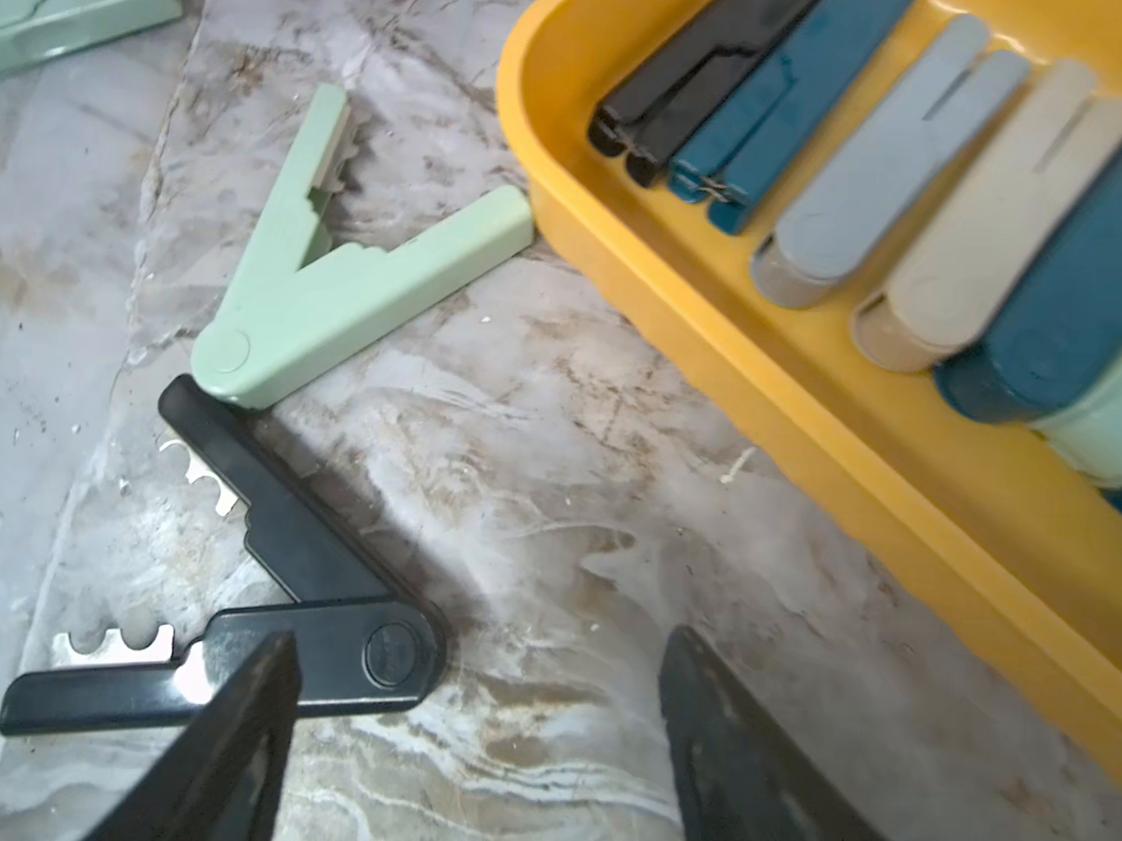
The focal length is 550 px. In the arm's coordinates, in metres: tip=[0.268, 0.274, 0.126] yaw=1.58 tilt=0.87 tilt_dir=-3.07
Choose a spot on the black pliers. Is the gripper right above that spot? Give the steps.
Black pliers: pixel (354, 659)
Spot straight below the gripper: (505, 628)
Offset right in the picture: about -0.046 m
Offset up in the picture: about -0.007 m
Picture right, in the arm's axes = (cos(yaw), sin(yaw)) = (cos(1.58), sin(1.58)) = (-0.009, 1.000)
Picture up, in the arm's axes = (-sin(yaw), cos(yaw)) = (-1.000, -0.009)
Move = offset right * picture right + offset up * picture up = -0.046 * (-0.009, 1.000) + (-0.007) * (-1.000, -0.009) = (0.007, -0.046) m
New position = tip + move = (0.268, 0.274) + (0.007, -0.046) = (0.275, 0.228) m
Length of the move = sqrt(0.007^2 + (-0.046)^2) = 0.047 m
Lined up (within 0.02 m)? 0.047 >= 0.02, so no
